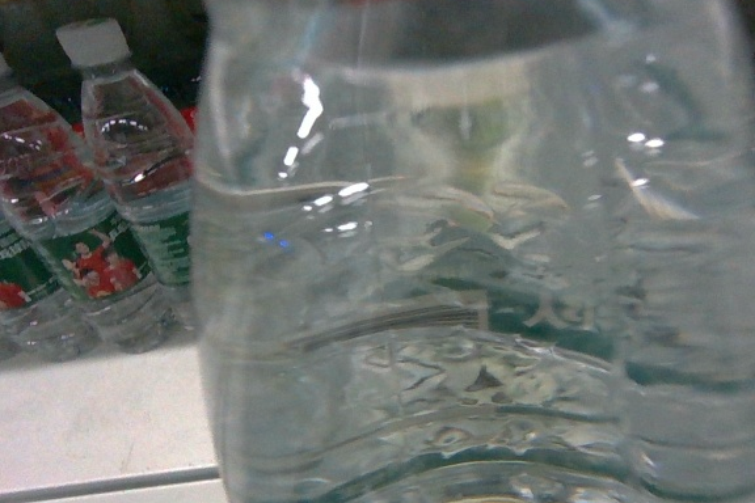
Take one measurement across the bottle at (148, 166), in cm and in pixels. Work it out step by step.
Real span ≈ 5.6 cm
Endpoints: (106, 187), (191, 147)
Span in the image = sqrt((191 - 106)^2 + (187 - 147)^2) = 94 px
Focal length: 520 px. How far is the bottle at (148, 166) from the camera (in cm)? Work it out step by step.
Distance from the camera = focal length * real span / span in the image = 520 * 5.6 / 94 = 31.0 cm
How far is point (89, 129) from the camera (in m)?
0.303
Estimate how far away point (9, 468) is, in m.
0.346
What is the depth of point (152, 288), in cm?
37.9
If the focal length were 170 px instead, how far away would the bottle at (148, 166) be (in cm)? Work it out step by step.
Distance from the camera = focal length * real span / span in the image = 170 * 5.6 / 94 = 10.1 cm
